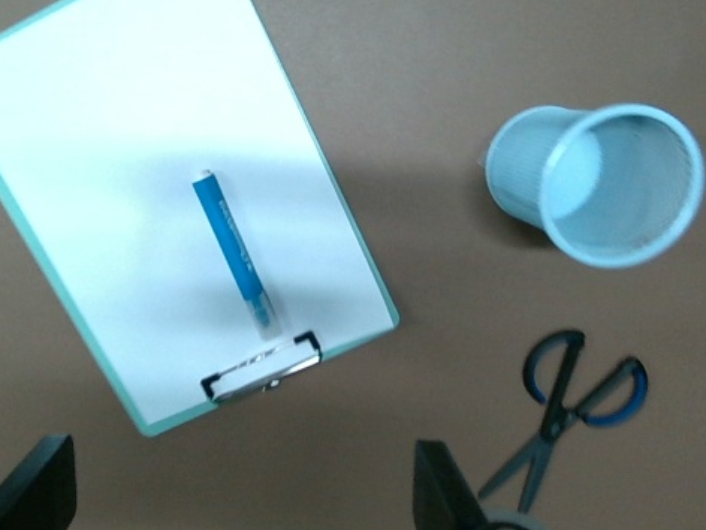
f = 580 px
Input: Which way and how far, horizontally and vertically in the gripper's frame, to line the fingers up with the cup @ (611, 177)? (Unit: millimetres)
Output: 231 millimetres right and 78 millimetres up
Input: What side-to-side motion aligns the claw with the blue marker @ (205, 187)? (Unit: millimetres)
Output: 43 millimetres left
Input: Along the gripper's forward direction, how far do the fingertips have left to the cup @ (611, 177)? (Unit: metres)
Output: 0.232 metres
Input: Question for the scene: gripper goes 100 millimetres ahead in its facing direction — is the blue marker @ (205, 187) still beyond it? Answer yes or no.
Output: yes
